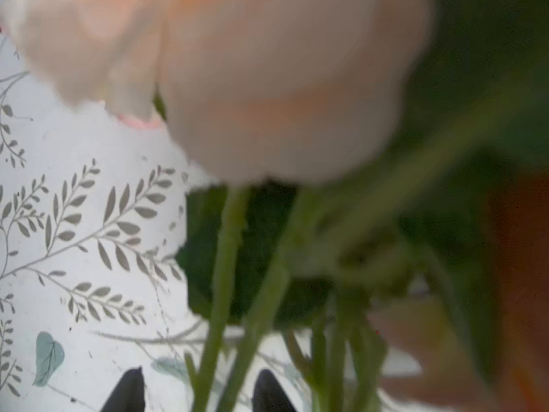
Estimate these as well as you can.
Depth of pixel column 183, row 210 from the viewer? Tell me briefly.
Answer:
About 11.5 centimeters from the camera.
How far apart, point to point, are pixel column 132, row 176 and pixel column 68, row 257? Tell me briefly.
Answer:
Just about 4.9 centimeters.
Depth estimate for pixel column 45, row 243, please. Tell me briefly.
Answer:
13.3 centimeters.
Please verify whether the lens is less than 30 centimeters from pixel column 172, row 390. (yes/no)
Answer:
yes
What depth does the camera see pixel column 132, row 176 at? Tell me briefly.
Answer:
Estimated at 11.8 centimeters.
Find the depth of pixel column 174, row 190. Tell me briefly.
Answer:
11.5 centimeters from the camera.
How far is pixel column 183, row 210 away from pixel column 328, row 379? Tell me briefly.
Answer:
Straight line: 6.7 centimeters.
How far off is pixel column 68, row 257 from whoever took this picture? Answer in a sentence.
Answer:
I'd estimate 13.1 centimeters.
